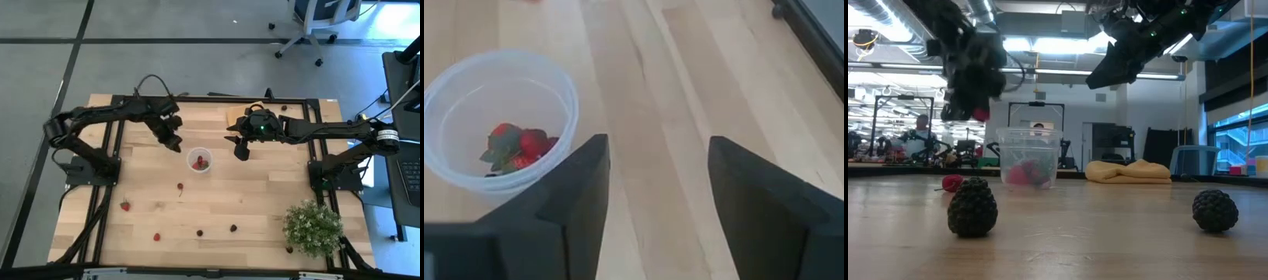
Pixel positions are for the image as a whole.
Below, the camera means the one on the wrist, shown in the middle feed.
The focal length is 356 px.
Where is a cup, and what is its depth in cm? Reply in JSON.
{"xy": [497, 120], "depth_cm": 29.3}
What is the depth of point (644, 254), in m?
0.271
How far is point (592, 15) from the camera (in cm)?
42.2
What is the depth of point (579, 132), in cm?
32.9
